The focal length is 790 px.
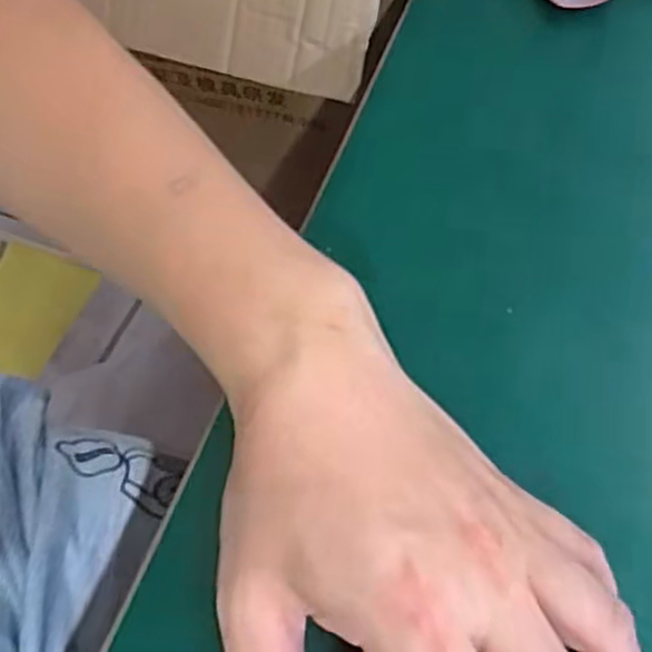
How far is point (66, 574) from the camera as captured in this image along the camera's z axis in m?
0.417

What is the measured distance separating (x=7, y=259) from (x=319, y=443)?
100.5cm

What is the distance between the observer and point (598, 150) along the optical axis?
0.358 m

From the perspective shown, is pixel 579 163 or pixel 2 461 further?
pixel 2 461

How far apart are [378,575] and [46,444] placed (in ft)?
0.929

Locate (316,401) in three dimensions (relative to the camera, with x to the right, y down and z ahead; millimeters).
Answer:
(-2, 22, 250)

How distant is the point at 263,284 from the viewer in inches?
10.50

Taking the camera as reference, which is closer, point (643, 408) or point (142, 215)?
point (142, 215)

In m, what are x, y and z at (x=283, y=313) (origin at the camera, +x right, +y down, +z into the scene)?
(-0.014, -0.005, 0.262)

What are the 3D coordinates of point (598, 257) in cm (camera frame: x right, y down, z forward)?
(12.0, -3.1, 34.2)

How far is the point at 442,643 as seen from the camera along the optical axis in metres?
0.224

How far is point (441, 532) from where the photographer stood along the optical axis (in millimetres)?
237

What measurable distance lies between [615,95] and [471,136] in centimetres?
7.5

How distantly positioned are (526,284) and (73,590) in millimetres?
264

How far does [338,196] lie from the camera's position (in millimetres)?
364

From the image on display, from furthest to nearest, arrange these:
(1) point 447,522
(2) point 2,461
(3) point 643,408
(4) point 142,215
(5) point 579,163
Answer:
1. (2) point 2,461
2. (5) point 579,163
3. (3) point 643,408
4. (4) point 142,215
5. (1) point 447,522

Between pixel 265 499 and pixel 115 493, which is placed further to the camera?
pixel 115 493

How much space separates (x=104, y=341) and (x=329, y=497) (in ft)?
2.907

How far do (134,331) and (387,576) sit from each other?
0.861 metres

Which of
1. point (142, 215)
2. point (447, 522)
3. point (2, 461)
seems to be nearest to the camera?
point (447, 522)

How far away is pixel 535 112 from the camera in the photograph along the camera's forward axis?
37.1 centimetres

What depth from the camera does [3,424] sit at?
436mm

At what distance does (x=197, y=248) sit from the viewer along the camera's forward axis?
26.9 centimetres
